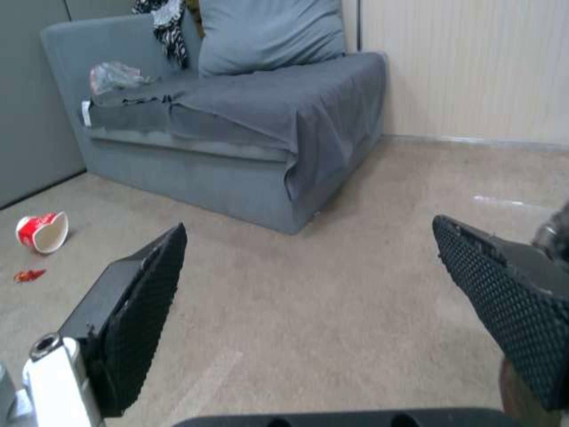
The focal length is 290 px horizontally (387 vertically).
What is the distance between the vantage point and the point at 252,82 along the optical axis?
3.167 feet

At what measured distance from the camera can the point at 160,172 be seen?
1122mm

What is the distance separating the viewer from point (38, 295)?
760mm

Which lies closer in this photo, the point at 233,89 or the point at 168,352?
the point at 168,352

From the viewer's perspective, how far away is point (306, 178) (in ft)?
2.37

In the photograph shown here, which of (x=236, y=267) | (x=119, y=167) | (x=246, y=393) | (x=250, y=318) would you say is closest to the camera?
(x=246, y=393)

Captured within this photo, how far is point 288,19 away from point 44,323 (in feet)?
3.67

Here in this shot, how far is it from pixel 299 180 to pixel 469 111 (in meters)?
0.88

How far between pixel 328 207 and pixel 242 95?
368mm

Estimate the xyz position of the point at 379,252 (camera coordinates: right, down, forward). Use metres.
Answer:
(0.236, 0.065, 0.710)

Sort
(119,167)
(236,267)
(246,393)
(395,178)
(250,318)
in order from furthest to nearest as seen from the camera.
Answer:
(119,167)
(395,178)
(236,267)
(250,318)
(246,393)

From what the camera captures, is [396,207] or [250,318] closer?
[250,318]

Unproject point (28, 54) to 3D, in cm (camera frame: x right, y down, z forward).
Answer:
(-116.8, -55.9, 130.6)

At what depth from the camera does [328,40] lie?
3.874 feet

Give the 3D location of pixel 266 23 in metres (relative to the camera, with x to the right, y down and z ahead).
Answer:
(-0.072, -0.610, 1.204)

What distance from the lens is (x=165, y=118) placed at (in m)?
0.92

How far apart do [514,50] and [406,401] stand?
1.09 metres

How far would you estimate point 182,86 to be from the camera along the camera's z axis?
1.08m

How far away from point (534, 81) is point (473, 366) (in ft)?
3.20

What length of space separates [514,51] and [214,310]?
1.21 meters

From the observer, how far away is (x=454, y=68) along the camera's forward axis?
1.13 meters

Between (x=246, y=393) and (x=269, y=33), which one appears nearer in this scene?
(x=246, y=393)

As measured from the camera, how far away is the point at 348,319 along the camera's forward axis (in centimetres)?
55.9
